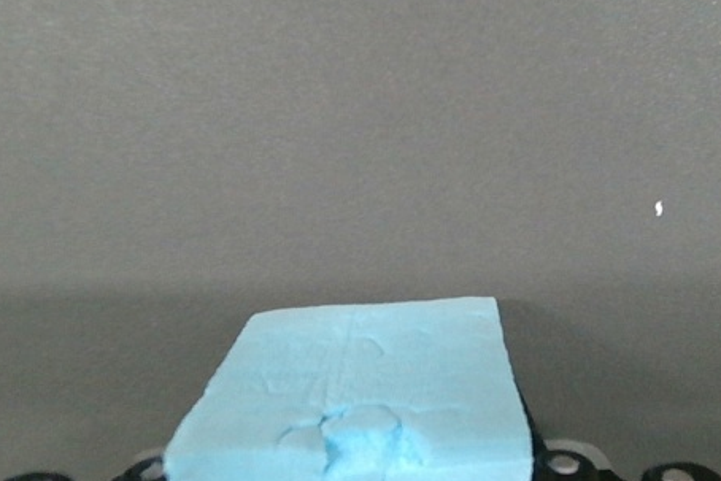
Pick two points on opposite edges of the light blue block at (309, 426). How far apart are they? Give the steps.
Physical size ≈ 6.0 cm
Edges: (178, 428), (526, 425)
Apparent size = √((526 − 178)² + (428 − 425)²) = 348 px
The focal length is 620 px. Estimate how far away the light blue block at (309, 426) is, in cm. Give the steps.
Depth = focal length × physical size / apparent size = 620 × 6.0 / 348 = 10.7 cm
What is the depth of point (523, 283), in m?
0.16
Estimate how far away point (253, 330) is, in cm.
14.1
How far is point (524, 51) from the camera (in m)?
0.16
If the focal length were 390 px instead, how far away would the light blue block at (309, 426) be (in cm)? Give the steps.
Depth = focal length × physical size / apparent size = 390 × 6.0 / 348 = 6.7 cm
